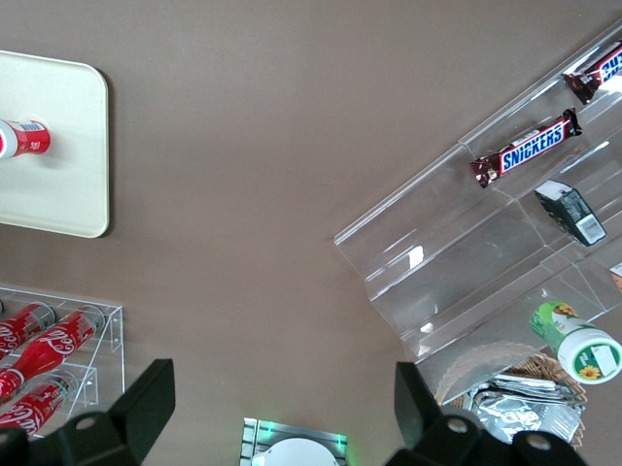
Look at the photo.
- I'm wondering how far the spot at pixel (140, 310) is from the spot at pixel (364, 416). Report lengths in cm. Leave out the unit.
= 43.1
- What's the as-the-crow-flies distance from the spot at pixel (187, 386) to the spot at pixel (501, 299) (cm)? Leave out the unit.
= 56.1
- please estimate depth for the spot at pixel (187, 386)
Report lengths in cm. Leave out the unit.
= 70.5
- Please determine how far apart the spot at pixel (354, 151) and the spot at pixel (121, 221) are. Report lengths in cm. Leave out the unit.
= 37.4
